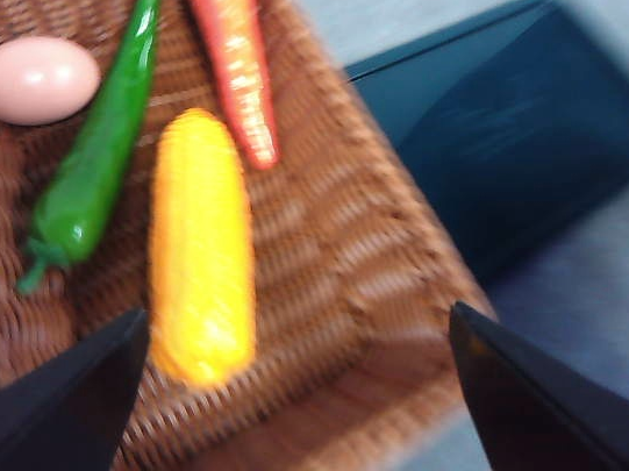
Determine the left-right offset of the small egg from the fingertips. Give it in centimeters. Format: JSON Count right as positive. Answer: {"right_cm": -13.3}
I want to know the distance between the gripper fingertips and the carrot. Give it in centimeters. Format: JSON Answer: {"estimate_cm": 20.8}
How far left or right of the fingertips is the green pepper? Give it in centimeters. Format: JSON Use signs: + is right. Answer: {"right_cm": -9.8}
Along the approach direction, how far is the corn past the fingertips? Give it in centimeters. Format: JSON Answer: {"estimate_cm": 10.2}
